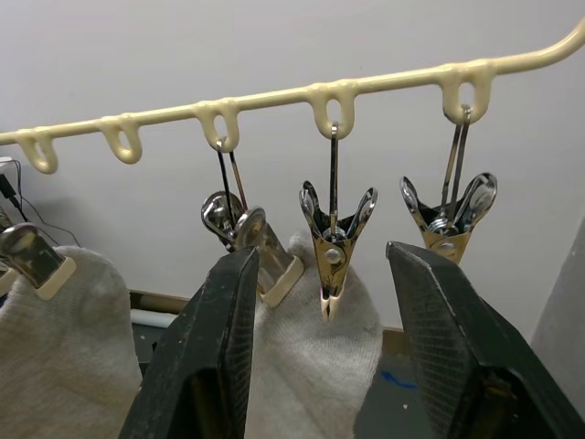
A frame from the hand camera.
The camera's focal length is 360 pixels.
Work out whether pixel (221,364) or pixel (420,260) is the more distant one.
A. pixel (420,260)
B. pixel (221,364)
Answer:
A.
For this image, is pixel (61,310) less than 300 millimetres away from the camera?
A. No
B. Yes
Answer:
B.
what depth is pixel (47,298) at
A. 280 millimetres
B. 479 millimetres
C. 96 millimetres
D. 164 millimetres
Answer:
D.
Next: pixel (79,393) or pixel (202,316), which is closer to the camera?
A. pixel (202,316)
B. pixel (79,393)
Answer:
A.
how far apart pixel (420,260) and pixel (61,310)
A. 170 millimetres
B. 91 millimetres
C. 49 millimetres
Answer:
A.
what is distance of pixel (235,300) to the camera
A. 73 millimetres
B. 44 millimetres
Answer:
A.
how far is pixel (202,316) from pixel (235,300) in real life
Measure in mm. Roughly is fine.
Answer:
7 millimetres
